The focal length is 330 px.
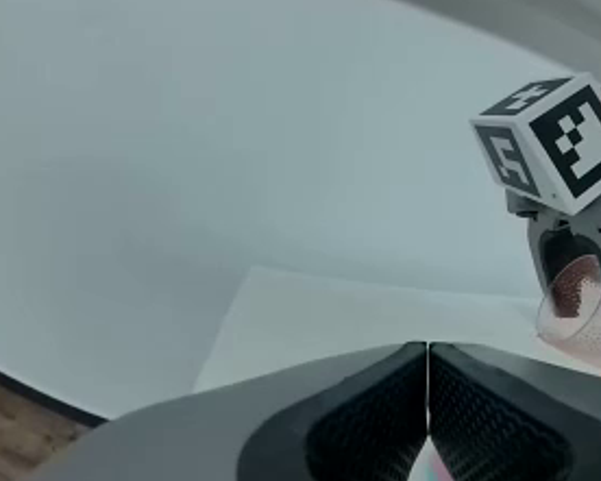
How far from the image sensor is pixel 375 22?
0.549 metres

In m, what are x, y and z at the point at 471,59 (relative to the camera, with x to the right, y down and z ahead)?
(0.328, -0.371, 0.540)

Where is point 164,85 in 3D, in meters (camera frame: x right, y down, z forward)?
(-0.295, -0.300, 0.656)

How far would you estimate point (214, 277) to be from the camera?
786 millimetres

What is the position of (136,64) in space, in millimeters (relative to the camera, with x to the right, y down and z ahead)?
(-365, -344, 650)

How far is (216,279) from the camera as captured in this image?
786 millimetres

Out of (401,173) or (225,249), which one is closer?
(401,173)

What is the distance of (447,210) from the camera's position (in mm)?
660

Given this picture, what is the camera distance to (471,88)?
561 mm

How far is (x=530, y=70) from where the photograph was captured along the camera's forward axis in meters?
0.522

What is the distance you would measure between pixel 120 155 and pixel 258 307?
0.459 metres

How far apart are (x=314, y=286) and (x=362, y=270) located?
14.2cm

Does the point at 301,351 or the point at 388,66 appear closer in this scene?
the point at 301,351

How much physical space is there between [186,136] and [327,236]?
0.358 m

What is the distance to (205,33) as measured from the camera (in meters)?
0.608

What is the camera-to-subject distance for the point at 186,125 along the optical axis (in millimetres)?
676

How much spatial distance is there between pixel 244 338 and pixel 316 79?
473 mm

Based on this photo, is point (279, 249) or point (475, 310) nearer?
point (475, 310)

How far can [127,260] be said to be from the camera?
0.806 metres

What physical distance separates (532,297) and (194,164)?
2.837ft

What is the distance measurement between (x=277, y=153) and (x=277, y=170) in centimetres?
3.5
